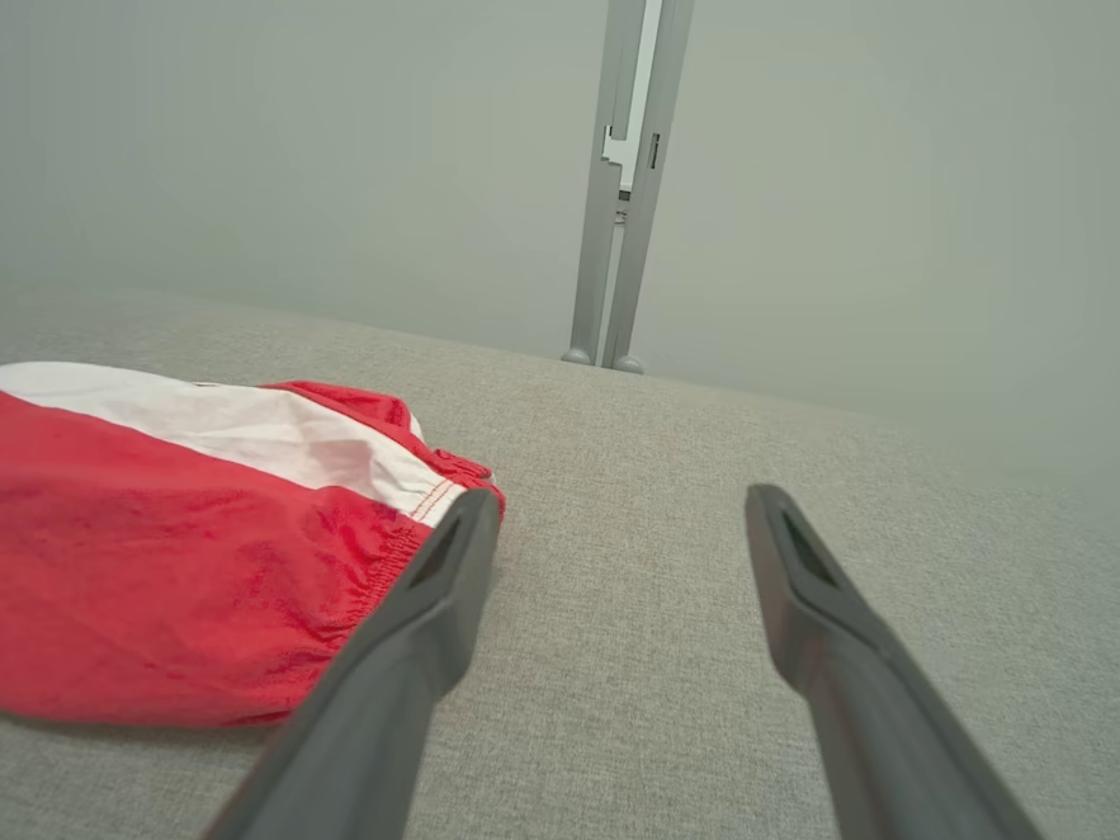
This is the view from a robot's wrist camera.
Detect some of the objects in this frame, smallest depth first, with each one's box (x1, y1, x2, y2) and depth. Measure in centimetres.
- gray metal bracket: [562, 0, 646, 365], 65.4 cm
- gray metal bracket: [600, 0, 694, 373], 74.8 cm

